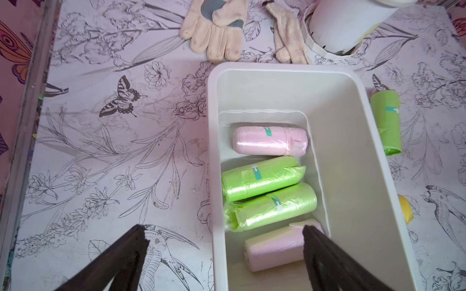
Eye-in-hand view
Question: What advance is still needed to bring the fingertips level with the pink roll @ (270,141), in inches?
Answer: Something like 7.7 inches.

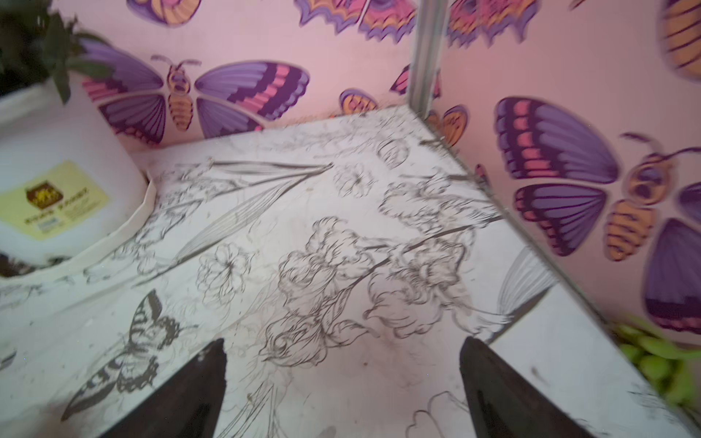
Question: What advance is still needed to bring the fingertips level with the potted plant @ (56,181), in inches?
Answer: Something like 5.3 inches.

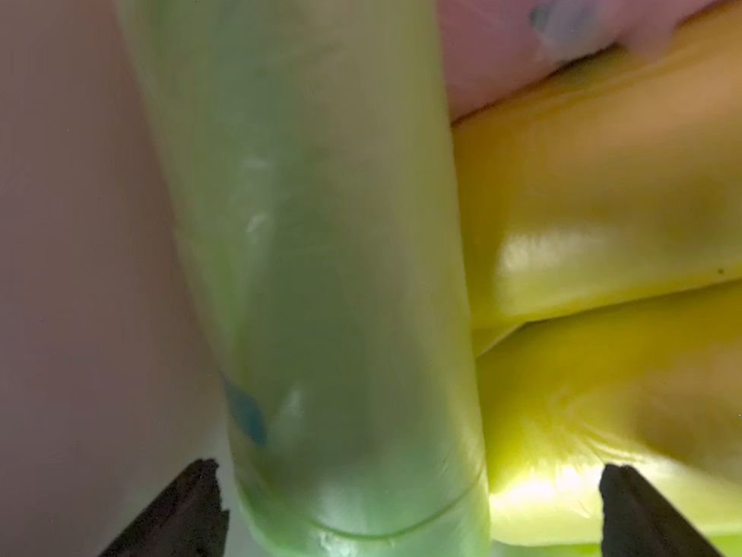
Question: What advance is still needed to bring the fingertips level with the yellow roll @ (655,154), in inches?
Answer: Something like 0.8 inches.

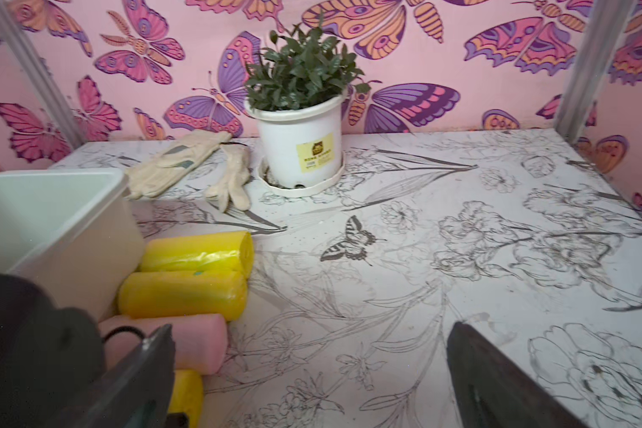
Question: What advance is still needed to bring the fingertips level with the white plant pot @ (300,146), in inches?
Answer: Something like 13.9 inches.

